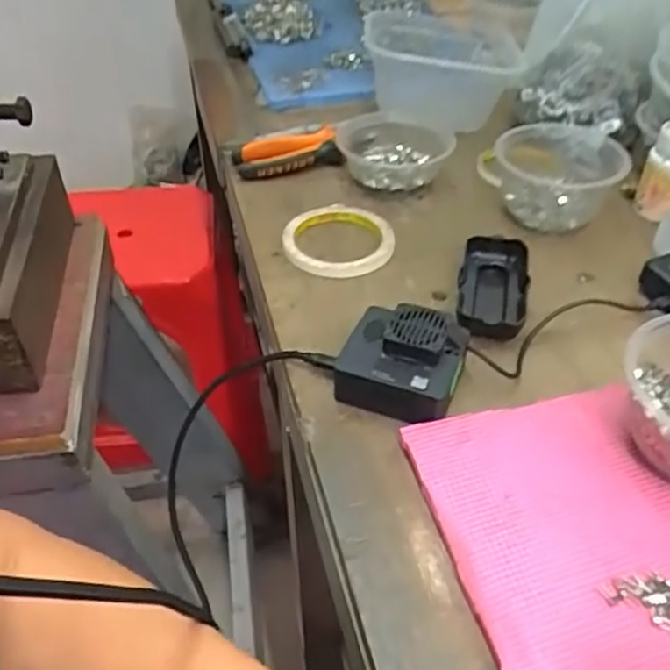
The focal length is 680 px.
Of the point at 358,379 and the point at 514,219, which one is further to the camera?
the point at 514,219

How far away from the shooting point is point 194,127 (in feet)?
4.855

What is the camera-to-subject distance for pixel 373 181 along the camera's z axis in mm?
649

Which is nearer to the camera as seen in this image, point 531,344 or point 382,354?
point 382,354

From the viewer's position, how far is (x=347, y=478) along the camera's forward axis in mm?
426

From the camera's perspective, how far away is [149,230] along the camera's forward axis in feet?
3.595

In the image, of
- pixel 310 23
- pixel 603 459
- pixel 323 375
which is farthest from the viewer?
pixel 310 23

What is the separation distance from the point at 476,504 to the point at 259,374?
3.128ft

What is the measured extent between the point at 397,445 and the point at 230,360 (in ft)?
2.902

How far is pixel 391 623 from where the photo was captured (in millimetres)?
359

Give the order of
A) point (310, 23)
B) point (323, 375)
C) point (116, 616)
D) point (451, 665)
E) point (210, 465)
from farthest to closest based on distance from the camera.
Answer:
point (210, 465) → point (310, 23) → point (323, 375) → point (451, 665) → point (116, 616)

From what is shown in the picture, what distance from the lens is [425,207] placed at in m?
0.643

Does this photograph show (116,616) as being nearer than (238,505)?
Yes

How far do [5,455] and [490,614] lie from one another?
0.358 meters

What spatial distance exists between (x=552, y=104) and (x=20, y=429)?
59.0 centimetres

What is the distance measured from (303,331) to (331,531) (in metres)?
0.165

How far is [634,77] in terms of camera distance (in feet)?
2.317

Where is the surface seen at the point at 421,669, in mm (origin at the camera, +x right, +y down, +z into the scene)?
(43, 168, 342)

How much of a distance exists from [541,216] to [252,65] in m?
0.480

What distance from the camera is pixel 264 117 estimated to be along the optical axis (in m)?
0.803

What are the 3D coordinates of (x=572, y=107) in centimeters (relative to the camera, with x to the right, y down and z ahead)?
(24.1, -23.1, 69.0)

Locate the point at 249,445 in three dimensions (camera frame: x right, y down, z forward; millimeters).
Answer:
(-166, 213, 1318)

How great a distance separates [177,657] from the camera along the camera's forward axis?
0.990 ft
